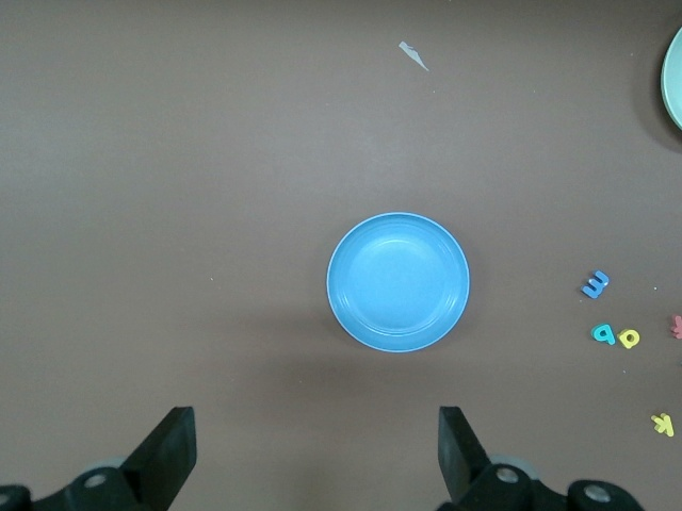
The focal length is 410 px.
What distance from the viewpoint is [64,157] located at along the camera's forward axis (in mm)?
600

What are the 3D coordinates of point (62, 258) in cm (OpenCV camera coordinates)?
(-42.3, -0.3, 61.4)

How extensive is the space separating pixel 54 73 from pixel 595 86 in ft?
2.504

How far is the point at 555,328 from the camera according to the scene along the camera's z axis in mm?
595

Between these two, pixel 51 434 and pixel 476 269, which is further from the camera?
pixel 51 434

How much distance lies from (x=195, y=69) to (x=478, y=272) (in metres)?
0.496

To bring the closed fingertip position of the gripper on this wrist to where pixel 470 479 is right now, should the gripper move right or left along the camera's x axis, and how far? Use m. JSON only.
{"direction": "right", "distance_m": 0.046}

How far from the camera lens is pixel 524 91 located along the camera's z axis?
0.567 metres

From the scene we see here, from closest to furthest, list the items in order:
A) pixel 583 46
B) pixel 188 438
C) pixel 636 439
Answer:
pixel 188 438 → pixel 583 46 → pixel 636 439

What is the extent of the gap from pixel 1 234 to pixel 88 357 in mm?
225

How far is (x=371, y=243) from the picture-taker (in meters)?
0.589

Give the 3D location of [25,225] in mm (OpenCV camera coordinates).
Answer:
(-477, -53, 612)

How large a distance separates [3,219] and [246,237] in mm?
369

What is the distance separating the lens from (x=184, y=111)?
58.8 centimetres

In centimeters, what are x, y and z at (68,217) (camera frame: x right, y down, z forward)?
(-41.0, -6.3, 60.8)

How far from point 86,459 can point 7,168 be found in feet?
1.503

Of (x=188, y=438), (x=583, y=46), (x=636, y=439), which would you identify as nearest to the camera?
(x=188, y=438)

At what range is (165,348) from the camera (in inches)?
24.43

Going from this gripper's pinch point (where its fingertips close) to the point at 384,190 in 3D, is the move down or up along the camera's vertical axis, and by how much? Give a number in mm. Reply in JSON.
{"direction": "up", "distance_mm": 162}

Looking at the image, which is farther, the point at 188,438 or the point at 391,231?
the point at 391,231

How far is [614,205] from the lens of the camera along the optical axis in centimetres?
57.6

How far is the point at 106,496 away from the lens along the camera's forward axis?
0.320ft

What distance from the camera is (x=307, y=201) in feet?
1.945

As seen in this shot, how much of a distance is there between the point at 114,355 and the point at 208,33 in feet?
1.617

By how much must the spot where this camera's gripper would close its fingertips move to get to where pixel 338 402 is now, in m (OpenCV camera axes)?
(0.001, 0.152, 0.454)

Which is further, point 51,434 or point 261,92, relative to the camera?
point 51,434

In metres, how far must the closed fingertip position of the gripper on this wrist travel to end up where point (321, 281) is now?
0.440
